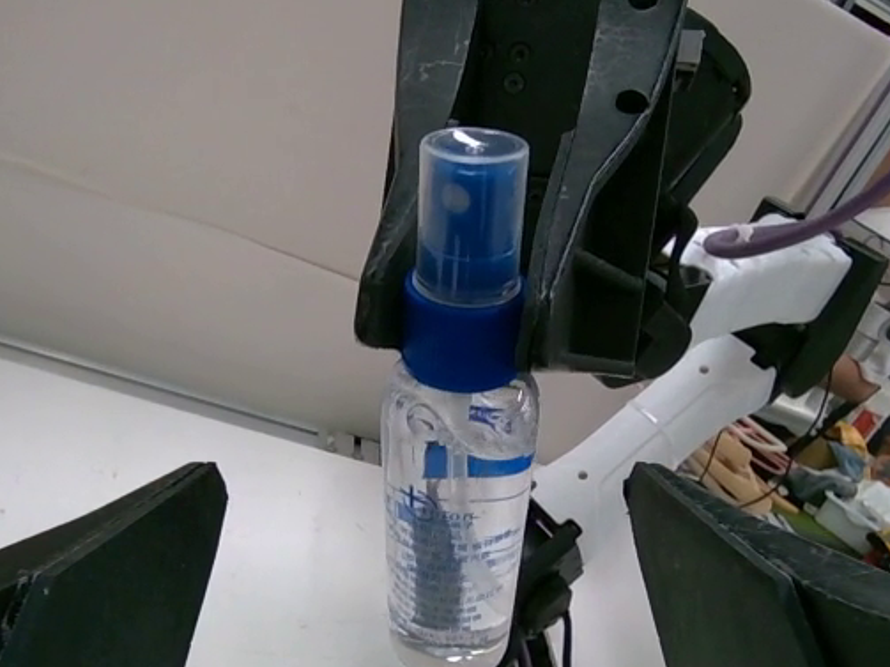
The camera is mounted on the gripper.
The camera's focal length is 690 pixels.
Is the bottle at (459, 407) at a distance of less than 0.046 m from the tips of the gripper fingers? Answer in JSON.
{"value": true}
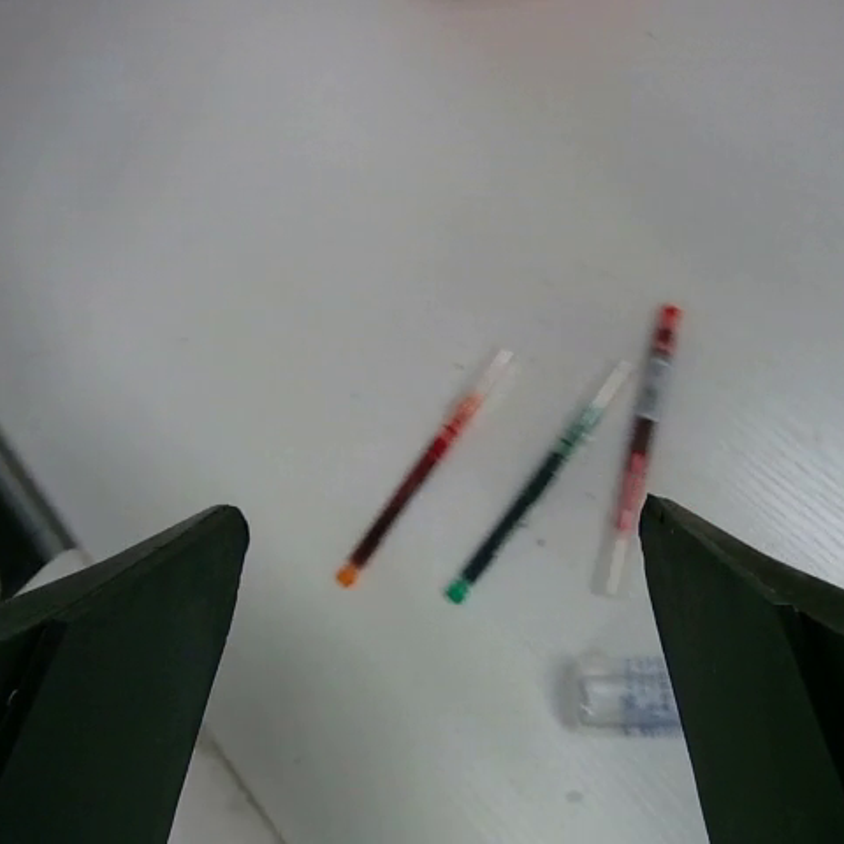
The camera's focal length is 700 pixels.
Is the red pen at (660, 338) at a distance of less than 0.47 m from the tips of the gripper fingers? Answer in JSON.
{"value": true}
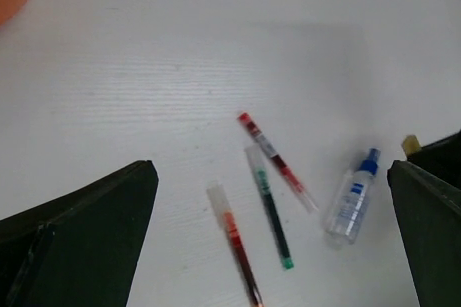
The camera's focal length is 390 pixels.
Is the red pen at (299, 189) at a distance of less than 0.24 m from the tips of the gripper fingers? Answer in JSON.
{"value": false}
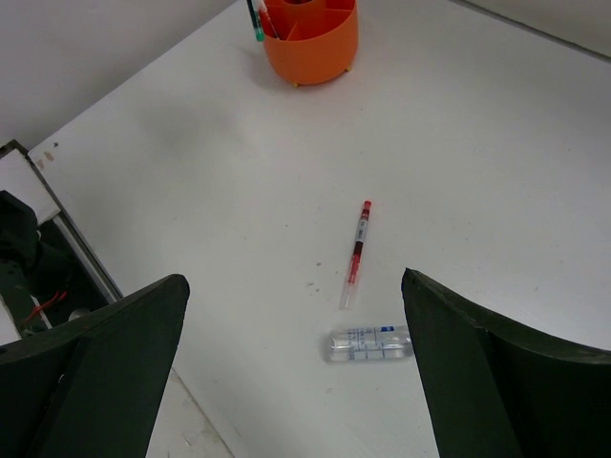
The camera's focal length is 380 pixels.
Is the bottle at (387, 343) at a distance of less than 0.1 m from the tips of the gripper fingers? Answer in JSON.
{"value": false}
